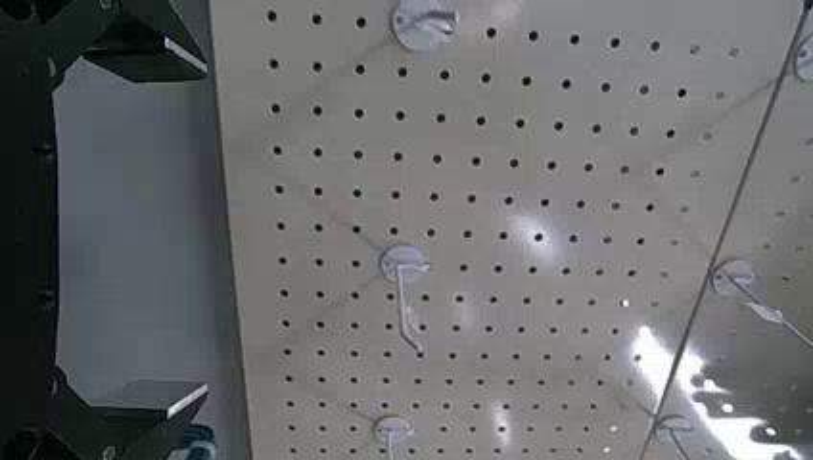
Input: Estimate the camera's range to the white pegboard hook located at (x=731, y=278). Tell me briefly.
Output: It's roughly 35 cm from the lens.
